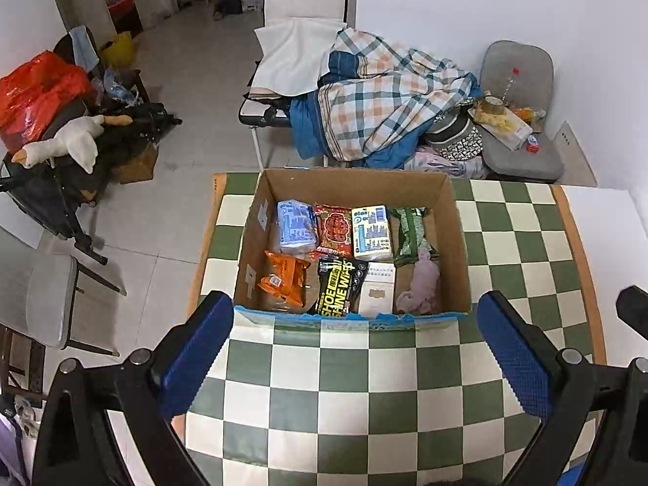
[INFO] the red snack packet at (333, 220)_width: 5.8 centimetres
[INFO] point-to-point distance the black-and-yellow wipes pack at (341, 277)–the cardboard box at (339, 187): 16.0 centimetres
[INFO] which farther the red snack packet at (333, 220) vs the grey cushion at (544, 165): the grey cushion
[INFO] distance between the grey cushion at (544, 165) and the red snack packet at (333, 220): 99.7 centimetres
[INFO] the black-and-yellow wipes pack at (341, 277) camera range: 46.4 centimetres
